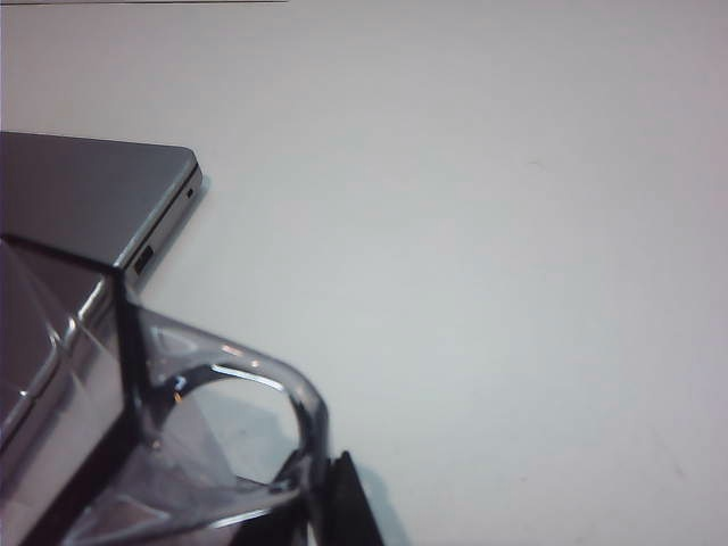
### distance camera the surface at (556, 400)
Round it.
About 7 inches from the camera.

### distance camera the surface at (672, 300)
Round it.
About 8 inches from the camera.

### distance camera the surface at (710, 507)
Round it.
About 6 inches from the camera.

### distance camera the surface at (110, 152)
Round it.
About 11 inches from the camera.

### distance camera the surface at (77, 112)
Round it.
About 13 inches from the camera.

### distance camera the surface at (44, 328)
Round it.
About 8 inches from the camera.

